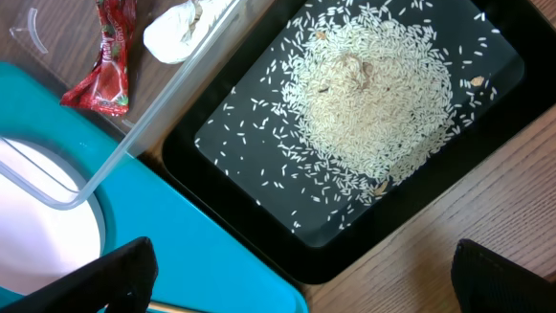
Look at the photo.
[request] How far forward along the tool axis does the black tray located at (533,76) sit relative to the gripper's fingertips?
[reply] 16.8 centimeters
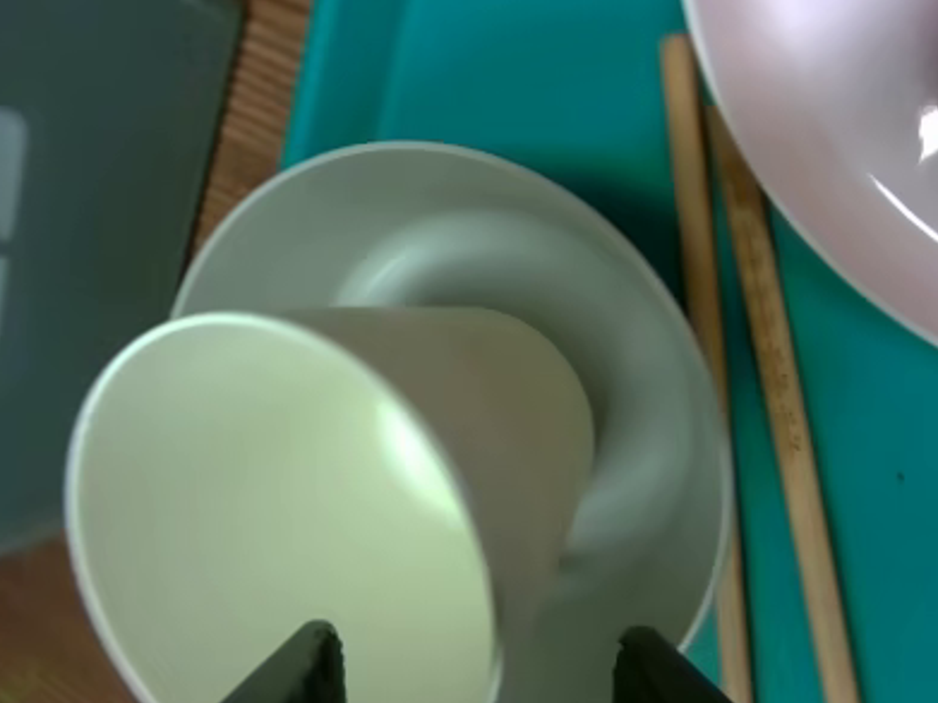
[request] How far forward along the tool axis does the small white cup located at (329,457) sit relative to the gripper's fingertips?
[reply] 6.1 centimeters
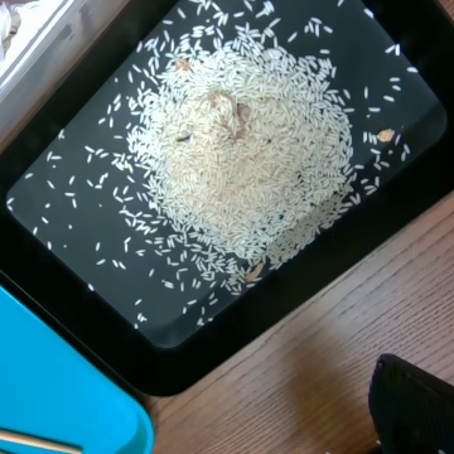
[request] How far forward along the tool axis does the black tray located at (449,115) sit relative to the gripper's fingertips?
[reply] 17.6 centimeters
